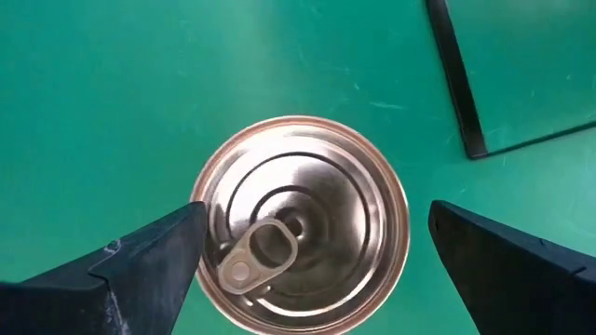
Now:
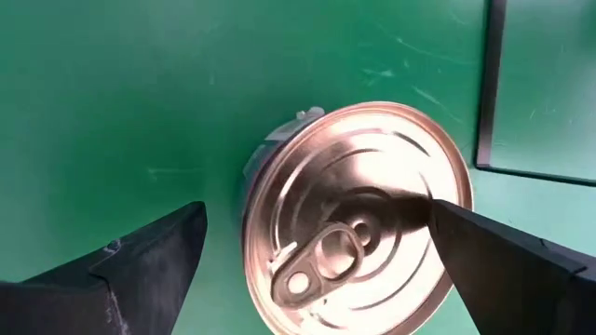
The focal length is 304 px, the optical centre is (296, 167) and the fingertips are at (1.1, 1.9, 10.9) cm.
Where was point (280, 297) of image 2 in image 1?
[226, 284]
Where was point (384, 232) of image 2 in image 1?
[321, 225]
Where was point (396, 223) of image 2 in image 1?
[324, 218]
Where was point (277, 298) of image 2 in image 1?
[224, 285]
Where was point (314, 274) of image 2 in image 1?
[252, 263]
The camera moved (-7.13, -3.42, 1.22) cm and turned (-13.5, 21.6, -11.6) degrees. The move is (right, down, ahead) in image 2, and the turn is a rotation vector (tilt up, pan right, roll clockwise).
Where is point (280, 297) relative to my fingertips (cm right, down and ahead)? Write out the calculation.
In image 1: (226, 284)
Lens distortion: small
With the camera's turn undone = (226, 284) rotated by (13.5, -21.6, 11.6) degrees = (77, 190)
Shift in x = 77 - 280 = -203 px
Pixels from centre = 77 - 296 = -219 px
Depth = (focal length · move right - pixels from centre · move ahead) / shift = (304 · (-7.13) - (-219) · 1.22) / (-203) = (-2167.52 - (-267.18)) / (-203) = -1900.34 / (-203) = 9.4 cm
Right of the camera = (x - centre x) · depth / focal length = (280 - 296) · 9.4 / 304 = -0.5 cm
Down from the camera = (y - centre y) · depth / focal length = (297 - 167) · 9.4 / 304 = 4.0 cm
Offset = (right, down, depth) - fingertips = (-0.5, 4.0, 9.4) - (1.1, 1.9, 10.9) = (-1.6, 2.1, -1.5) cm
Between the fingers? maybe
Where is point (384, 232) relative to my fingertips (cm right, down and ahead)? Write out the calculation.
In image 1: (321, 225)
Lens distortion: small
With the camera's turn undone = (321, 225) rotated by (13.5, -21.6, 11.6) degrees = (199, 145)
Shift in x = 199 - 384 = -185 px
Pixels from centre = 199 - 296 = -97 px
Depth = (focal length · move right - pixels from centre · move ahead) / shift = (304 · (-7.13) - (-97) · 1.22) / (-185) = (-2167.52 - (-118.34)) / (-185) = -2049.18 / (-185) = 11.1 cm
Right of the camera = (x - centre x) · depth / focal length = (384 - 296) · 11.1 / 304 = 3.2 cm
Down from the camera = (y - centre y) · depth / focal length = (232 - 167) · 11.1 / 304 = 2.4 cm
Offset = (right, down, depth) - fingertips = (3.2, 2.4, 11.1) - (1.1, 1.9, 10.9) = (2.1, 0.5, 0.2) cm
Between the fingers? maybe
